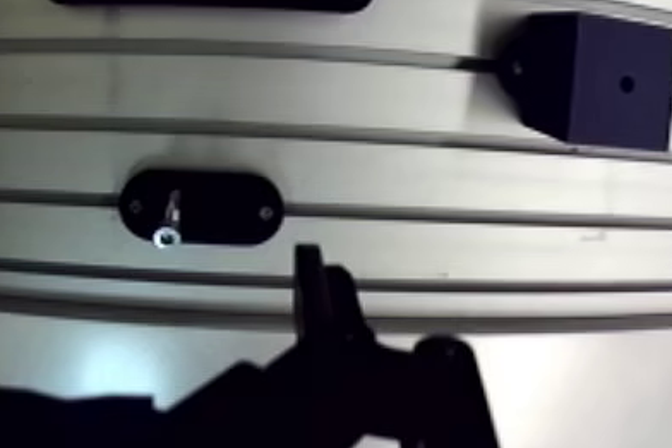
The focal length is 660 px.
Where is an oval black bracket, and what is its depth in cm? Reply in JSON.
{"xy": [182, 206], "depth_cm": 40.3}
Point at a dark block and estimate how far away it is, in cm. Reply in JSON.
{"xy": [587, 66], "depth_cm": 32.6}
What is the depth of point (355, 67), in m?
0.400
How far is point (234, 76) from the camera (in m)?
0.403
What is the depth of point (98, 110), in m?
0.409
